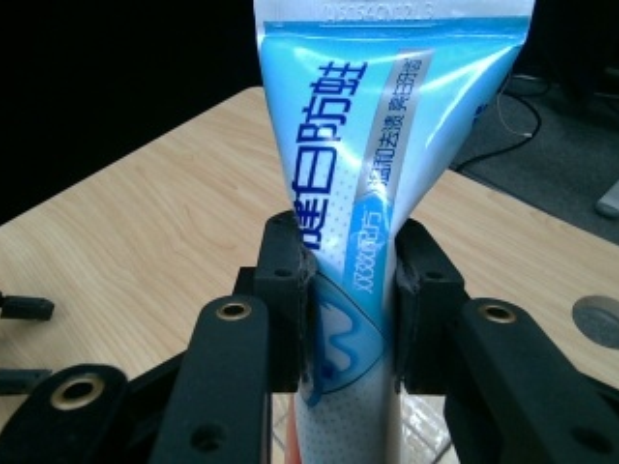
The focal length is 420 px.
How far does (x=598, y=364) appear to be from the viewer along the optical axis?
31.3 cm

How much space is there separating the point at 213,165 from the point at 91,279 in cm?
19.9

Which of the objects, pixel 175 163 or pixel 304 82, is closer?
pixel 304 82

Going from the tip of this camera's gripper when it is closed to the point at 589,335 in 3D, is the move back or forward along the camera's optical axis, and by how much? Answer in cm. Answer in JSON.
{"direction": "forward", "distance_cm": 22.0}

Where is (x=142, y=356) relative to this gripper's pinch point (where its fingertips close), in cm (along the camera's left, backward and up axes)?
(15.2, -24.7, -10.1)

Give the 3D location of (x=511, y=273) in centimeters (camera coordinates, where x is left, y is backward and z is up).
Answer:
(-18.1, -37.6, -3.7)

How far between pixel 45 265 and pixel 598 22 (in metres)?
1.472

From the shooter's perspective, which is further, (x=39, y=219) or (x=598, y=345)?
(x=39, y=219)

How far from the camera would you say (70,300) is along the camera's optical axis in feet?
1.345

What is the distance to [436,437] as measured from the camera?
0.957 ft

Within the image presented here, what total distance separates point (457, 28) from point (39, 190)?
0.831 m

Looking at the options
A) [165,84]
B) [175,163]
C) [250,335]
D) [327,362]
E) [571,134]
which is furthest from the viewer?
[571,134]

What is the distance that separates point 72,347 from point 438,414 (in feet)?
1.035

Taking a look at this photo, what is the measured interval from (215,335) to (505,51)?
0.076 m

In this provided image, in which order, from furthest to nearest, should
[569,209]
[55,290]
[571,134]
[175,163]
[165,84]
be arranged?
[571,134] > [569,209] > [165,84] > [175,163] > [55,290]

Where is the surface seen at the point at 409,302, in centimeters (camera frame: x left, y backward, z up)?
(-1.9, -8.0, -1.3)

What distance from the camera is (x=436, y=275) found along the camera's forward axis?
0.259 ft

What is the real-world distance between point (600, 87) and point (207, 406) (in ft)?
6.759

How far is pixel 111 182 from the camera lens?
533mm

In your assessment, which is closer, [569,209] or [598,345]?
[598,345]

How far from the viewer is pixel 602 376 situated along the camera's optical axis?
308 millimetres

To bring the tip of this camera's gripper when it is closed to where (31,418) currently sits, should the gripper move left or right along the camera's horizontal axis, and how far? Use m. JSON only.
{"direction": "left", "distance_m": 0.044}

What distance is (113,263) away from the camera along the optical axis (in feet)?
1.431

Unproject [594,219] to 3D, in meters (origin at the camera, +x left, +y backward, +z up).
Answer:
(-0.833, -1.225, 0.037)

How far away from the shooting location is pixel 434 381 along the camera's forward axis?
83mm

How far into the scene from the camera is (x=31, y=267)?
44.7cm

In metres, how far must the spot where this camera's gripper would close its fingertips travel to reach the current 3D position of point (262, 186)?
0.392
